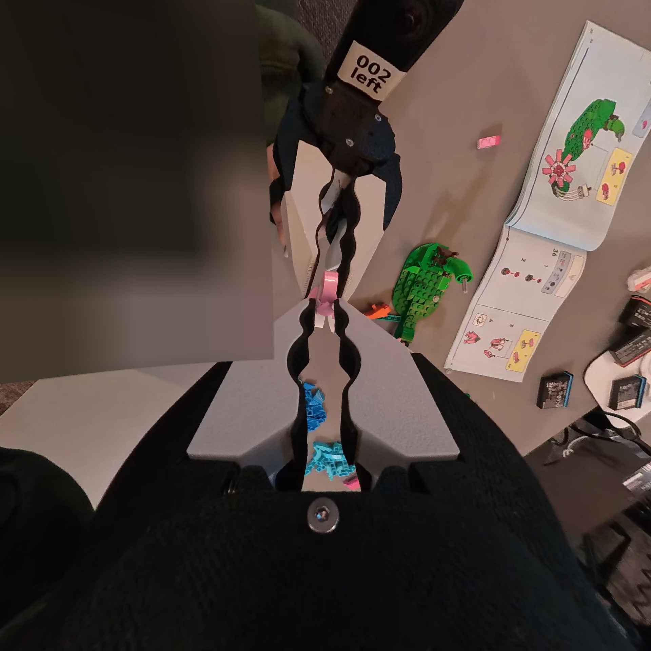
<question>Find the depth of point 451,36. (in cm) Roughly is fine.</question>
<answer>26 cm.</answer>
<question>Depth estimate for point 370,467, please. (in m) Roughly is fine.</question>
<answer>0.07 m.</answer>
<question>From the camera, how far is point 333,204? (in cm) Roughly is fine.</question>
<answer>21 cm.</answer>
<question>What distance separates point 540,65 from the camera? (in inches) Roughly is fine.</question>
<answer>11 in.</answer>
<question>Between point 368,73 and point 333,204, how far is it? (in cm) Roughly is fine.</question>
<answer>8 cm.</answer>
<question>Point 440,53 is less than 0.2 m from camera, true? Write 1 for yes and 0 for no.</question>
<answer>0</answer>
